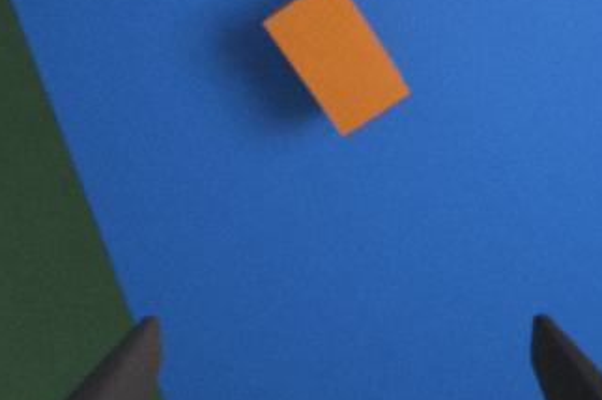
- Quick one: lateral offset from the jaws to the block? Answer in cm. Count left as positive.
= 0.5
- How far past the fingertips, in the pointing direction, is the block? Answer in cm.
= 22.3
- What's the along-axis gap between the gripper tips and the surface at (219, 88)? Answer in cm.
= 28.3
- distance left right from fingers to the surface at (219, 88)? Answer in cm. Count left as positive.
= 7.8
